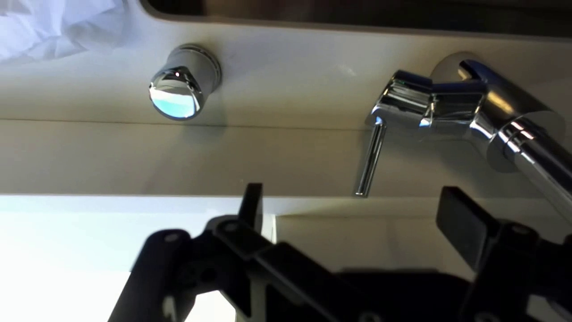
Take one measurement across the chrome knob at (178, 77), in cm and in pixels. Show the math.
True size: about 3.8 cm
Opposite edges: (163, 66), (206, 98)
Apparent size = sqrt((206 - 163)^2 + (98 - 66)^2) = 54 px
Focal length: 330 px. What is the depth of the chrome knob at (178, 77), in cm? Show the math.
Depth = focal length * true size / apparent size = 330 * 3.8 / 54 = 23.2 cm
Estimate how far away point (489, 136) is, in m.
0.23
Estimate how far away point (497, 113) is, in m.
0.23
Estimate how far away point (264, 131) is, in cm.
32.4
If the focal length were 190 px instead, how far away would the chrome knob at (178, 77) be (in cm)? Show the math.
Depth = focal length * true size / apparent size = 190 * 3.8 / 54 = 13.4 cm
